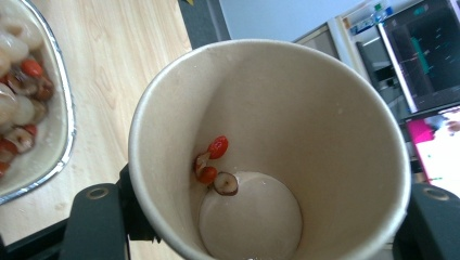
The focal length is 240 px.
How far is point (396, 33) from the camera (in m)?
1.445
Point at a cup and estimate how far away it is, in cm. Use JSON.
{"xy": [303, 108], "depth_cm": 10.6}
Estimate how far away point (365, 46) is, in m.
1.602
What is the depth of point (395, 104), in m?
1.545
